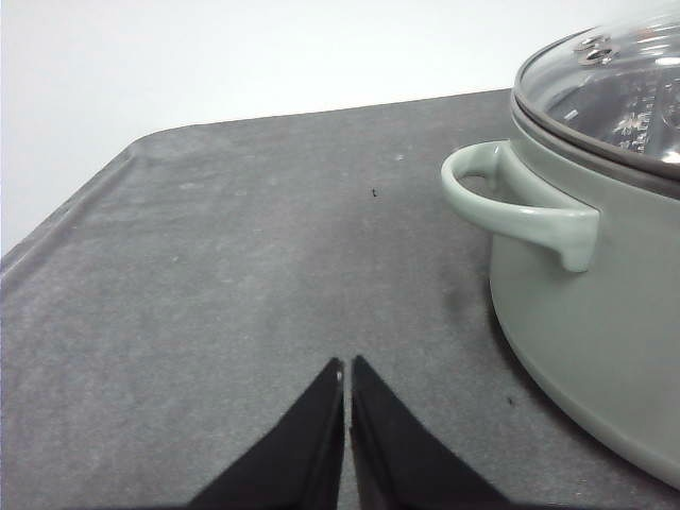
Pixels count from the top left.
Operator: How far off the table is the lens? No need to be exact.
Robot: 8 inches.
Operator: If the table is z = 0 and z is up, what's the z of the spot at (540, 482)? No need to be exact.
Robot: 0 inches.
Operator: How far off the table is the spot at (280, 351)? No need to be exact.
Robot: 0 inches.
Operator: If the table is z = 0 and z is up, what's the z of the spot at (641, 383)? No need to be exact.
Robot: 3 inches.
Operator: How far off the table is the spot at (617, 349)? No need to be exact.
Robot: 3 inches.
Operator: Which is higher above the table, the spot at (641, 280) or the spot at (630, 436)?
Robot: The spot at (641, 280).
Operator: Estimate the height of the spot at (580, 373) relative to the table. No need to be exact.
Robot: 2 inches.
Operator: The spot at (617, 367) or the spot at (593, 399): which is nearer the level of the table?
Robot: The spot at (593, 399).
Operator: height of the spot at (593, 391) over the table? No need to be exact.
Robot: 2 inches.
